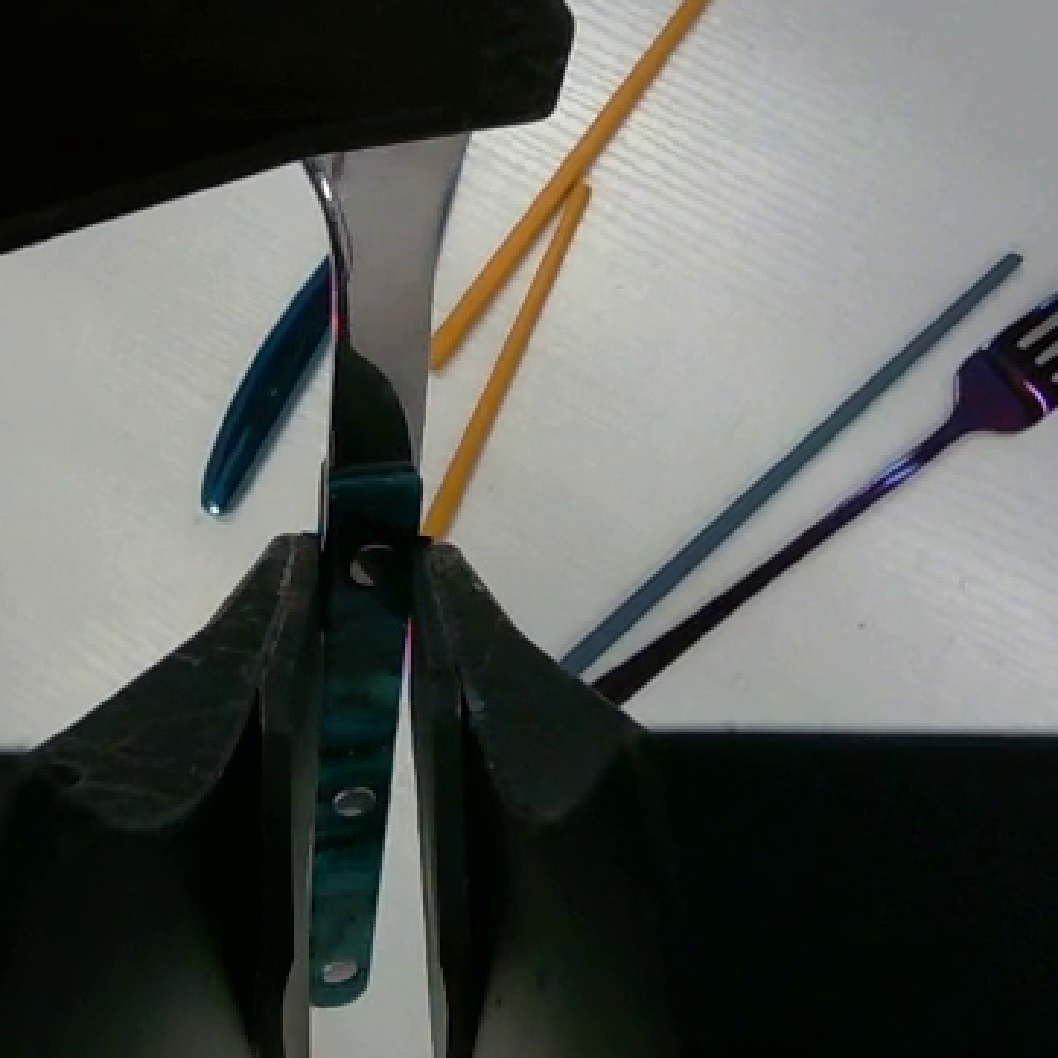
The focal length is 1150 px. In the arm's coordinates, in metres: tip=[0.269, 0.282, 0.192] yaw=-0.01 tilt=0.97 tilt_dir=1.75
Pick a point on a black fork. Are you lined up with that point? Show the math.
Black fork: at (1050, 351)
Going straight down, the gripper lands at: (363, 563)
Offset right in the image ≈ 0.133 m
Offset up in the image ≈ 0.047 m
Image right, in the arm's axes = (cos(yaw), sin(yaw)) = (cos(-0.01), sin(-0.01)) = (1.000, -0.010)
Image up, in the arm's axes = (-sin(yaw), cos(yaw)) = (0.010, 1.000)
Move = offset right × image right + offset up × image up = 0.133 × (1.000, -0.010) + 0.047 × (0.010, 1.000) = (0.133, 0.046) m
Target = tip + move = (0.269, 0.282) + (0.133, 0.046) = (0.402, 0.328) m
Length of the move = √(0.133² + 0.046²) = 0.141 m
Lined up (within 0.02 m)? 0.141 ≥ 0.02, so no
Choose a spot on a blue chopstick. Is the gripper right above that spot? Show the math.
Blue chopstick: at (712, 537)
Going straight down, the gripper lands at: (363, 563)
Offset right in the image ≈ 0.046 m
Offset up in the image ≈ -0.002 m
Image right, in the arm's axes = (cos(yaw), sin(yaw)) = (cos(-0.01), sin(-0.01)) = (1.000, -0.010)
Image up, in the arm's axes = (-sin(yaw), cos(yaw)) = (0.010, 1.000)
Move = offset right × image right + offset up × image up = 0.046 × (1.000, -0.010) + (-0.002) × (0.010, 1.000) = (0.046, -0.002) m
Target = tip + move = (0.269, 0.282) + (0.046, -0.002) = (0.315, 0.280) m
Length of the move = √(0.046² + (-0.002)²) = 0.046 m
Lined up (within 0.02 m)? 0.046 ≥ 0.02, so no
